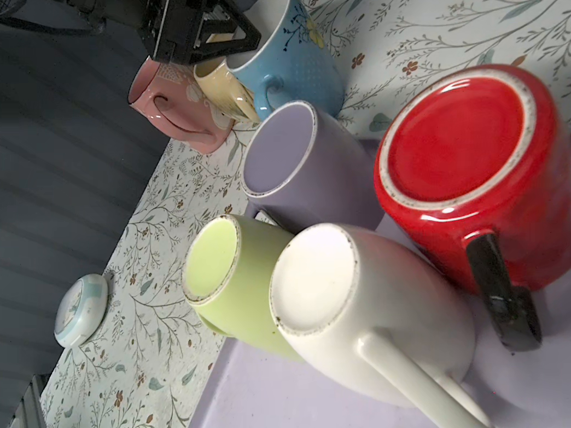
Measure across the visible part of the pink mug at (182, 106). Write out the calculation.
Real size ≈ 14.0 cm
Edges: (138, 71), (224, 138)
Size in the image = sqrt((224 - 138)^2 + (138 - 71)^2) = 109 px
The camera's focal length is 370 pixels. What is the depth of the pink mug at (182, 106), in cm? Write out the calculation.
Depth = focal length * real size / size in the image = 370 * 14.0 / 109 = 47.5 cm
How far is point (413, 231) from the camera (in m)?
0.173
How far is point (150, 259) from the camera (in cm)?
53.2
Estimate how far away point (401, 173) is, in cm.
18.1
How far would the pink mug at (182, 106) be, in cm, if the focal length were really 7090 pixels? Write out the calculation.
Depth = focal length * real size / size in the image = 7090 * 14.0 / 109 = 910.6 cm
